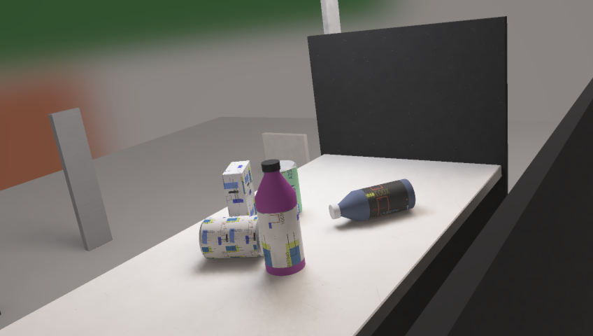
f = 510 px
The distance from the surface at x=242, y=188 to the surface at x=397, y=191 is 30.3 cm.
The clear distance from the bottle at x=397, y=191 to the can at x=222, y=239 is 13.3 cm.
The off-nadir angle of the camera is 73°.
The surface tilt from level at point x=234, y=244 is 87°.
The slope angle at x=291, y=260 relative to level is 90°.
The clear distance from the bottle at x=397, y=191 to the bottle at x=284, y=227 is 12.4 cm.
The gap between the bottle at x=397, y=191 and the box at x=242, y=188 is 15.4 cm.
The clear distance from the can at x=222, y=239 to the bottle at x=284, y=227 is 1.2 cm.
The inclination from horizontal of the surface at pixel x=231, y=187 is 90°.
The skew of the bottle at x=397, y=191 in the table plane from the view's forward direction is 75°.
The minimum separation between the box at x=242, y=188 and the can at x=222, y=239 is 3.4 cm.
